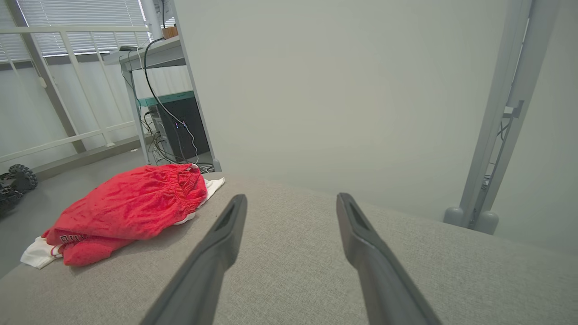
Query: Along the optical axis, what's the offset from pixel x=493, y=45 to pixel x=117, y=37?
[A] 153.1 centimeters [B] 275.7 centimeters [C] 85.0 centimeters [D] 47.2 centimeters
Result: A
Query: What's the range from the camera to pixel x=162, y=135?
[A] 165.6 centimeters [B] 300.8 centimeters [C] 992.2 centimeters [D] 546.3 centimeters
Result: A
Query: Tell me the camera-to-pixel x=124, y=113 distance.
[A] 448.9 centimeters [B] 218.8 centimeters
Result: B
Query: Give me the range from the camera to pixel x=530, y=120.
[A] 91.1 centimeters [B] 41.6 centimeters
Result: B
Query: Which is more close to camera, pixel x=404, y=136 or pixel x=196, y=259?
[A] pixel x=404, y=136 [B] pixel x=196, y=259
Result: B
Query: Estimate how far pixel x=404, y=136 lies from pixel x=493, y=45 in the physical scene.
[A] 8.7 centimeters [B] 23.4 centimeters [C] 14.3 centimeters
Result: B
